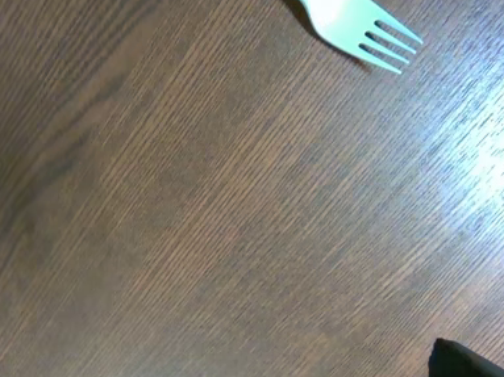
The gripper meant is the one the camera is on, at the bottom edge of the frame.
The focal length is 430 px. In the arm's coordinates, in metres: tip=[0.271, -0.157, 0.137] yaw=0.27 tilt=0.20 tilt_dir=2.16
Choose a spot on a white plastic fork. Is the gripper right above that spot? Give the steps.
White plastic fork: at (346, 16)
Going straight down, the gripper lands at: (219, 210)
Error right in the image ≈ 0.059 m
Error up in the image ≈ 0.099 m
Image right, in the arm's axes = (cos(yaw), sin(yaw)) = (cos(0.27), sin(0.27)) = (0.964, 0.267)
Image up, in the arm's axes = (-sin(yaw), cos(yaw)) = (-0.267, 0.964)
Move = error right × image right + error up × image up = 0.059 × (0.964, 0.267) + 0.099 × (-0.267, 0.964) = (0.030, 0.111) m
Goal = tip + move = (0.271, -0.157) + (0.030, 0.111) = (0.301, -0.046) m
Distance to move = √(0.030² + 0.111²) = 0.115 m
Lined up (within 0.02 m)? 0.115 ≥ 0.02, so no
